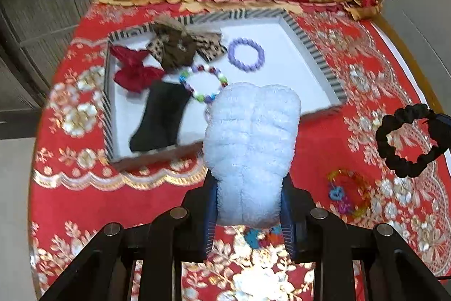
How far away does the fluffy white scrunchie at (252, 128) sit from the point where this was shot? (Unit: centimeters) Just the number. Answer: 10.6
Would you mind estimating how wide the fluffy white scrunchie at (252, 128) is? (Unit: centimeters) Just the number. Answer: 4.4
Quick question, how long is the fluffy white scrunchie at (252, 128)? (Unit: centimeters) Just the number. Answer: 7.2
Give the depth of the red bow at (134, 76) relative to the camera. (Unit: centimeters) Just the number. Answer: 27.4
